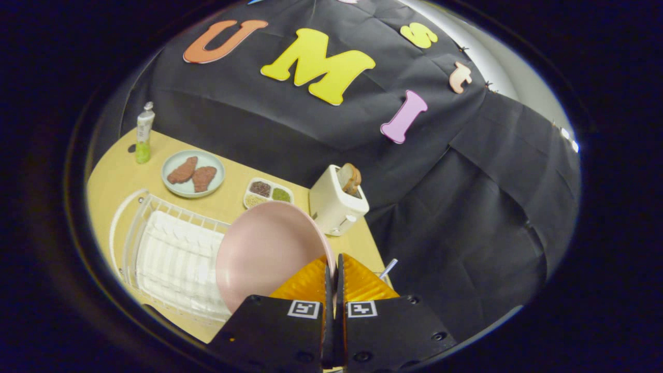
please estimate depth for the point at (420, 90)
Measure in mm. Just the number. 573
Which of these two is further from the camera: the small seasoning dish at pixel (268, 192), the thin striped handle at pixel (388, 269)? small seasoning dish
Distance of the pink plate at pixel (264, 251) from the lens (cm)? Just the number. 20.0
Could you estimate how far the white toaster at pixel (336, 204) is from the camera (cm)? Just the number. 47.4
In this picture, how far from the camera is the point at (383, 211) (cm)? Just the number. 106.9
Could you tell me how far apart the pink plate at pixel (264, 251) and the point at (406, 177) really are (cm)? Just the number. 89.7
